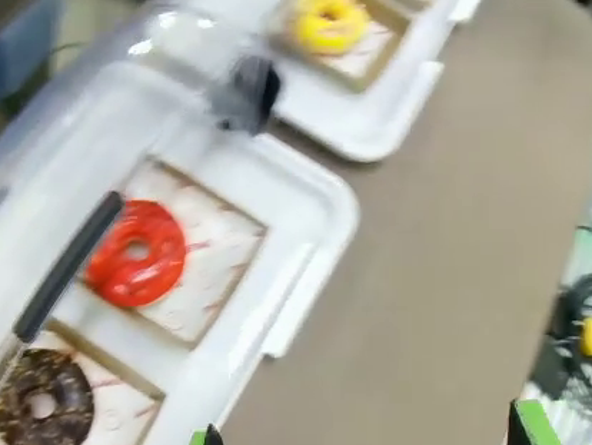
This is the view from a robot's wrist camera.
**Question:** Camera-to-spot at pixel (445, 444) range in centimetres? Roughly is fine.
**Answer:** 46

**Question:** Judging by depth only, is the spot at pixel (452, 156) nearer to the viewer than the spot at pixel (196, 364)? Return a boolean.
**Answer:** False

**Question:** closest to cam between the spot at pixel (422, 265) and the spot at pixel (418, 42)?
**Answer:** spot at pixel (422, 265)

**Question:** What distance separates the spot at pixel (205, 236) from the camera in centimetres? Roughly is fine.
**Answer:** 47

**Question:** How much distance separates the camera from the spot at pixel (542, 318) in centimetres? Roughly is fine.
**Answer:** 54

